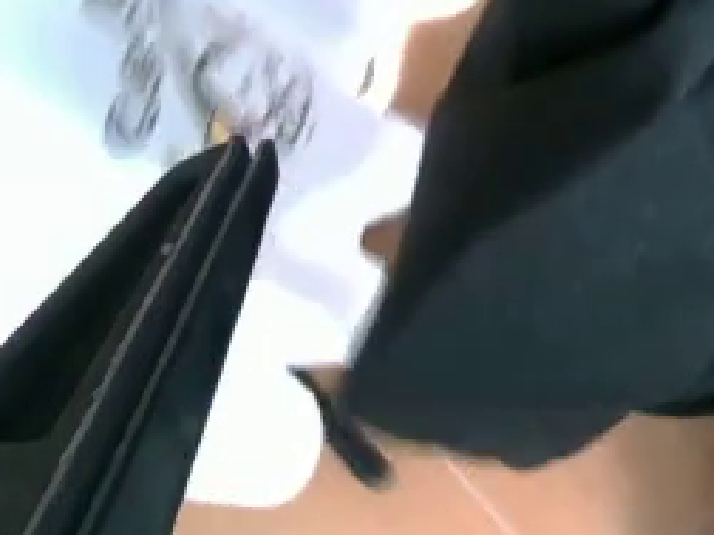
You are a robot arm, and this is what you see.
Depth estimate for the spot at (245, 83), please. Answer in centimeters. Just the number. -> 65.6
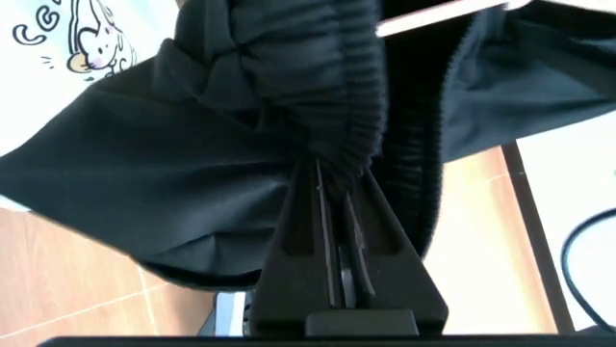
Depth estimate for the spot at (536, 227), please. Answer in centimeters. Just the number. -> 136.9
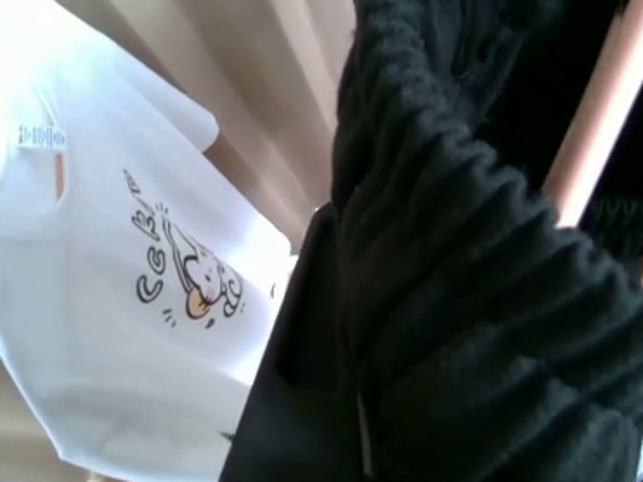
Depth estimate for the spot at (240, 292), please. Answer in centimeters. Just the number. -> 79.1
